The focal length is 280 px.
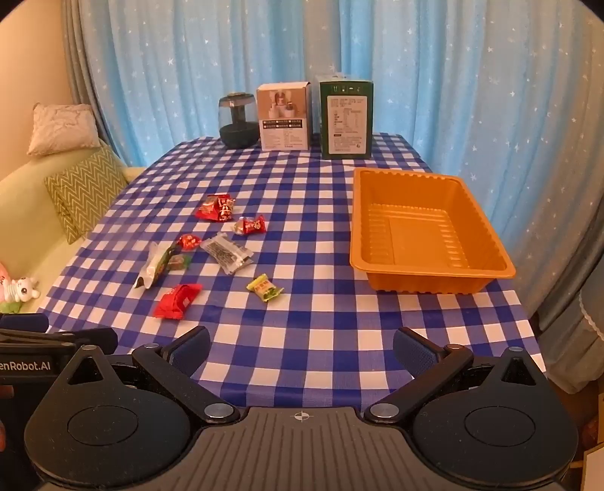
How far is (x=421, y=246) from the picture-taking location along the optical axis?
42.0 centimetres

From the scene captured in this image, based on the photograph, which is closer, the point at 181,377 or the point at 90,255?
the point at 181,377

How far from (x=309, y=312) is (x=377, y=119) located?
77.7cm

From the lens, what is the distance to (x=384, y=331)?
31.1 centimetres

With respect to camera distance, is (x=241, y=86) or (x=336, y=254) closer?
(x=336, y=254)

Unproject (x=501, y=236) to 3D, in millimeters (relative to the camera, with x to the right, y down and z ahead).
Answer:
(867, -109, 999)

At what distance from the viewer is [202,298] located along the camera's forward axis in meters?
0.365

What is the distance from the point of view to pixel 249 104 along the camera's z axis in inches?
28.92

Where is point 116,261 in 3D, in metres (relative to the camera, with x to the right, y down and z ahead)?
(-0.330, 0.000, 0.430)

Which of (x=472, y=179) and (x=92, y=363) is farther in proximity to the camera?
(x=472, y=179)

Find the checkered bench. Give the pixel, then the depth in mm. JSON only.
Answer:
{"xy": [321, 332], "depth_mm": 319}

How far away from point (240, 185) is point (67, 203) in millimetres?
1056

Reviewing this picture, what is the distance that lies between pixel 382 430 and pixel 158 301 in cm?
38.1

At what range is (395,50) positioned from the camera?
656 mm

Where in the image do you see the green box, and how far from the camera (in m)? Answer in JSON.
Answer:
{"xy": [347, 117], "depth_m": 0.598}

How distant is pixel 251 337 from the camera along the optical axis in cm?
31.8

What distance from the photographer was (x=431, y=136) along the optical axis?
2.826ft

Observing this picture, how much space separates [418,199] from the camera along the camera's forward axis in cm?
49.0

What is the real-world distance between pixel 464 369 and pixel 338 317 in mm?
263
